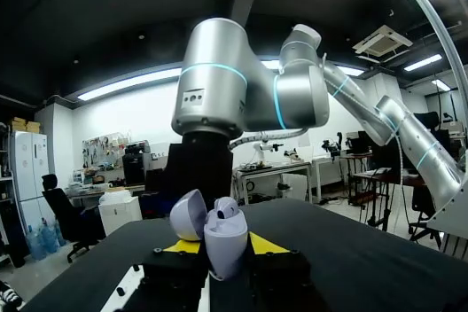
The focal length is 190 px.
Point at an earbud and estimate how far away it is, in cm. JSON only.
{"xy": [225, 206], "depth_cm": 11.5}
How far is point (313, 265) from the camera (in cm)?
25.5
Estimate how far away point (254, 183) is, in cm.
319.3
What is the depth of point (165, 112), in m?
3.085
